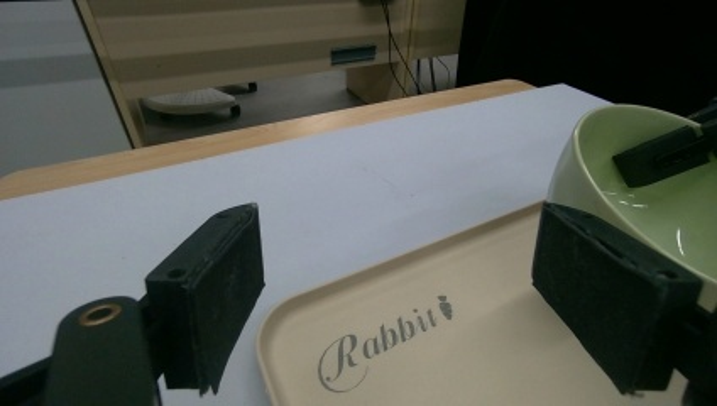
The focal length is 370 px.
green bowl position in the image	655,213
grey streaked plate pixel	grey streaked plate not visible
